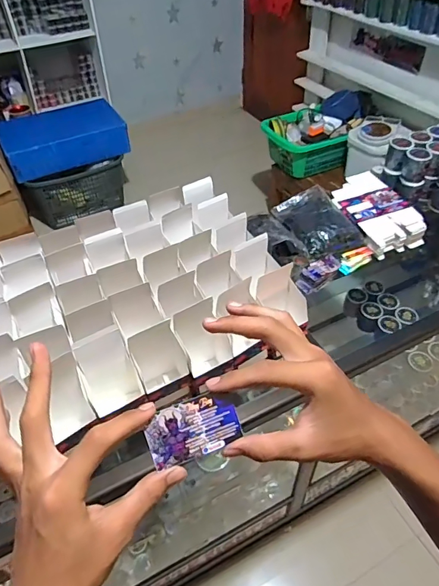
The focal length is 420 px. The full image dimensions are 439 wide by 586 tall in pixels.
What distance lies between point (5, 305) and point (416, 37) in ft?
6.476

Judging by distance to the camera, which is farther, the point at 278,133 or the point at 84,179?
the point at 84,179

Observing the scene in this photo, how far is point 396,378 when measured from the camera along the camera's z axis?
1279 millimetres

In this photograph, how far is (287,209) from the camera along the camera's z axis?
100.1 cm

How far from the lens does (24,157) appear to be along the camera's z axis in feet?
6.794

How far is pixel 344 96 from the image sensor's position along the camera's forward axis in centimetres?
206.5

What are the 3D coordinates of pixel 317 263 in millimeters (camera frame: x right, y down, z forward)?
(202, -61, 870)

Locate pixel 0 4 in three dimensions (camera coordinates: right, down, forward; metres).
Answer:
(-1.151, -1.514, 2.220)

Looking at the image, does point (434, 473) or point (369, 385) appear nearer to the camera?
point (434, 473)

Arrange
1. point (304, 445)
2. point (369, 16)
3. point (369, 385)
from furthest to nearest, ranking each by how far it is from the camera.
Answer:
point (369, 16) > point (369, 385) > point (304, 445)

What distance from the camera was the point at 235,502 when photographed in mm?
1093

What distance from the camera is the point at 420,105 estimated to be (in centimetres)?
201.9

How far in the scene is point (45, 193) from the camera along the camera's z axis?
2.266 m

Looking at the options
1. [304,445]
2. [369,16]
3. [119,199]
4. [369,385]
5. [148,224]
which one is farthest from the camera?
[119,199]

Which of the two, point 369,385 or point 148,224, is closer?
point 148,224

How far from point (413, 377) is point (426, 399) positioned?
2.77 inches

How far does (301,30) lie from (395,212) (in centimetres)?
193.6

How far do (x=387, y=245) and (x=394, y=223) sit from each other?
0.167 ft

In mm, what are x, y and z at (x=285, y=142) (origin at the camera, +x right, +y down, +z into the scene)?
(315, -719, 2024)

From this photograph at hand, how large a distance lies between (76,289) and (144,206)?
229 millimetres

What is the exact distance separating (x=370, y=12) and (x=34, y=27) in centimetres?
180.0

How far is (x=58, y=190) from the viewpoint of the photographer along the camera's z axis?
7.499ft

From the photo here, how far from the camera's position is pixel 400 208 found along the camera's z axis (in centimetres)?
94.6
